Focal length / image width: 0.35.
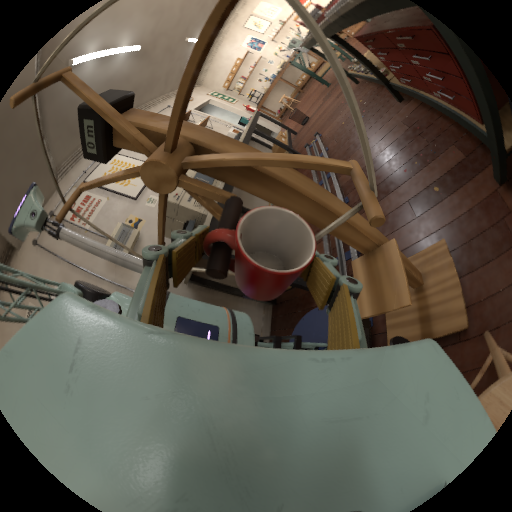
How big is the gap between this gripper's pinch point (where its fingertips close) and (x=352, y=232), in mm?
259

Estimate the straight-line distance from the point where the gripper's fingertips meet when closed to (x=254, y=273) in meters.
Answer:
0.043

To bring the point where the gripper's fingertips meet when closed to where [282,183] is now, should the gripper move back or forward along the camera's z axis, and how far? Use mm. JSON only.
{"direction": "forward", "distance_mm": 70}

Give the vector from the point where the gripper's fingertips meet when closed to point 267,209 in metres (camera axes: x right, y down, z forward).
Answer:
(0.014, -0.045, -0.013)

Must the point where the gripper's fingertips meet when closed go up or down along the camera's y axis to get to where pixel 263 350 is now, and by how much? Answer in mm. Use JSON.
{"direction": "down", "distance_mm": 23}

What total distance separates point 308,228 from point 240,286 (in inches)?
4.24

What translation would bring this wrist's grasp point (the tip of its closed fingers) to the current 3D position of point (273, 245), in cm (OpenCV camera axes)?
(2.6, -0.9, 4.4)

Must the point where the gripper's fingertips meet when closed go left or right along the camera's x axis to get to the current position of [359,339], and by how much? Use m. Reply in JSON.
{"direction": "right", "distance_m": 0.050}

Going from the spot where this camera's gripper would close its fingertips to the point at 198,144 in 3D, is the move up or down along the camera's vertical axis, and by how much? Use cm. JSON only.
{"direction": "up", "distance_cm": 15.8}

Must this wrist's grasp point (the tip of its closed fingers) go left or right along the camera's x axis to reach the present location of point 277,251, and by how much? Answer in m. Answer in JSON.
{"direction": "right", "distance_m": 0.032}

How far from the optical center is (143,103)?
6.580 ft

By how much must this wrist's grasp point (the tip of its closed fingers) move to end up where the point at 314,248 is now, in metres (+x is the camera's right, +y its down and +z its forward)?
(0.058, -0.002, -0.033)

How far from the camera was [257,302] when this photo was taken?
1.696 metres

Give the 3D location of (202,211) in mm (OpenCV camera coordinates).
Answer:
(-347, -289, 1109)

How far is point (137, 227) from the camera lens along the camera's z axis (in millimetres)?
1417

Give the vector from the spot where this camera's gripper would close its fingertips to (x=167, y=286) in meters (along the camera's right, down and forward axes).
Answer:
(-0.067, 0.029, -0.072)

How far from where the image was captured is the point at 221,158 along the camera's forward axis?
0.193 meters

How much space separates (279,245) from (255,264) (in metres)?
0.095

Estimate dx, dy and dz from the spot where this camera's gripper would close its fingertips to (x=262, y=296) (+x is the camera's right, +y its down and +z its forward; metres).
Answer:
(0.010, 0.053, 0.010)

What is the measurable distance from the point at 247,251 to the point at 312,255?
0.342 feet
